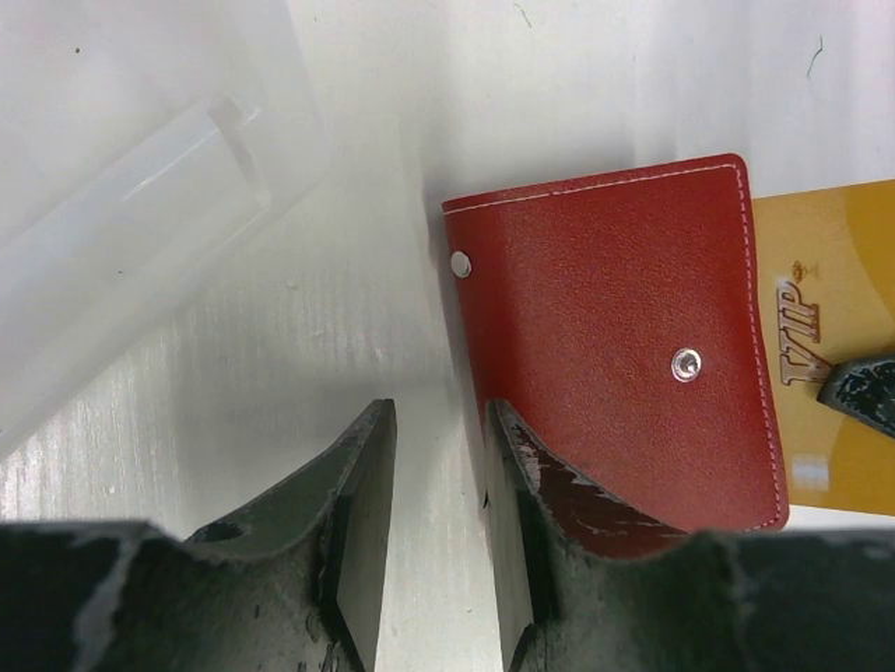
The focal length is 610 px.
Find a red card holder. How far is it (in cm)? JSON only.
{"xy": [607, 287], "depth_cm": 15.1}
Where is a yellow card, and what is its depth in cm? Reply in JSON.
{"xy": [842, 237], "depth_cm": 14.6}
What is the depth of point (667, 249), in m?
0.15
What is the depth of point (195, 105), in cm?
12.8
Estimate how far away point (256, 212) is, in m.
0.14
